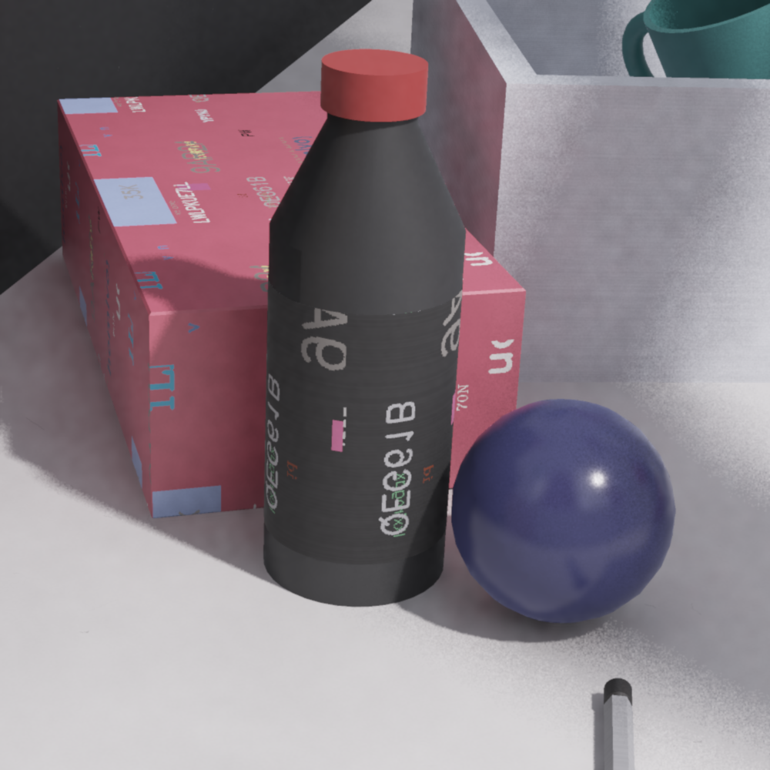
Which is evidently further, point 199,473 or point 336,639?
point 199,473

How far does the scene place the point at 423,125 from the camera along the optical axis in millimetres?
872

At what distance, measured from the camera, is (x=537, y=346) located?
0.68 m

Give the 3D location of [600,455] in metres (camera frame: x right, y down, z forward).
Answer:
(0.061, 0.020, 0.491)

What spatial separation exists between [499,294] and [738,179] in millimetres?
138

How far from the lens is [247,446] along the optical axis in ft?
1.87

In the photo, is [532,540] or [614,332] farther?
[614,332]

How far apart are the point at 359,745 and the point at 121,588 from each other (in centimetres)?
10.5

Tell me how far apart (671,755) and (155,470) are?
19.4cm

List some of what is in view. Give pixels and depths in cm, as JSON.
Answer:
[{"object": "ball", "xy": [563, 510], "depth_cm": 48.5}]

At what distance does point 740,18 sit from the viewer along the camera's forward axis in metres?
0.71

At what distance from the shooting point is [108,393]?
0.66 meters

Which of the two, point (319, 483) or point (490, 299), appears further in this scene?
point (490, 299)

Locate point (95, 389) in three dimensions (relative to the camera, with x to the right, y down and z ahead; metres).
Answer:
(-0.111, 0.002, 0.661)

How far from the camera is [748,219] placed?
665 millimetres

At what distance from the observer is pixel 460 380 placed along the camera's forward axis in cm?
58.1

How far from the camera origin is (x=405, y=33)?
48.16 inches

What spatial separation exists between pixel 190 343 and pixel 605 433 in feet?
0.45
